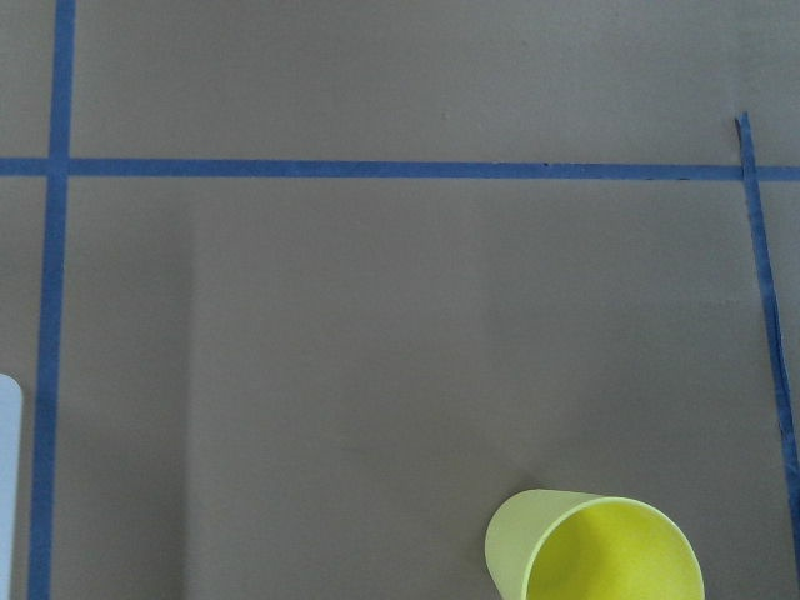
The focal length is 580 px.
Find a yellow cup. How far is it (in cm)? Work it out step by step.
Location: (634, 561)
Edge pixels: (485, 545), (689, 545)
Span in pixels = 689 - 485 = 204 px
Physical span ≈ 9.5 cm
Distance = focal length × physical span / span in pixels = 580 × 9.5 / 204 = 27.0 cm
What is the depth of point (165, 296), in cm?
29.6
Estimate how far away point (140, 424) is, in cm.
28.5
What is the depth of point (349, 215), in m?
0.318
